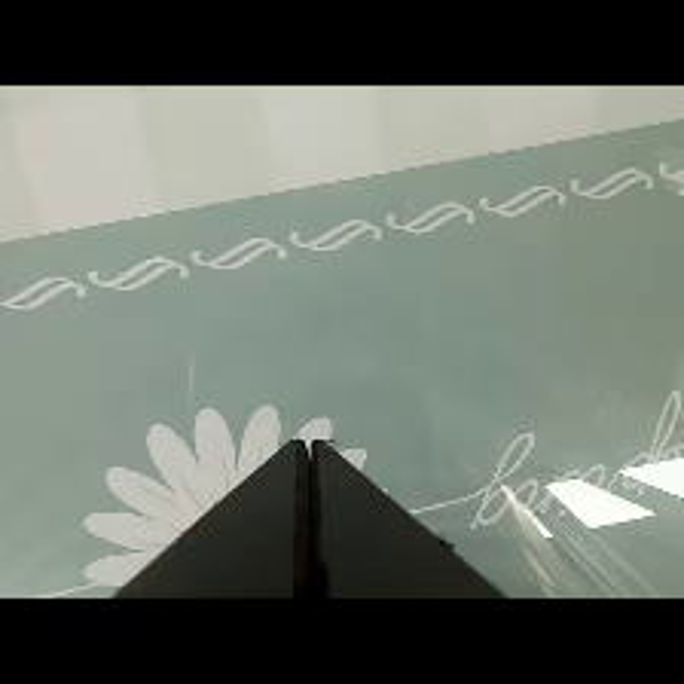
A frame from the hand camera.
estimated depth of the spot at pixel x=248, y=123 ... 24.7 centimetres
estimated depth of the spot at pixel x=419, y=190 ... 26.3 centimetres
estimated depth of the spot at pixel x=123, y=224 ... 24.9 centimetres
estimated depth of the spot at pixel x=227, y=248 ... 25.7 centimetres
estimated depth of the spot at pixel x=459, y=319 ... 27.9 centimetres
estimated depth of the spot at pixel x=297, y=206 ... 25.8 centimetres
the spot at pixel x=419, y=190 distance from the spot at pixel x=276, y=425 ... 10.1 centimetres
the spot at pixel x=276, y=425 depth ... 27.7 centimetres
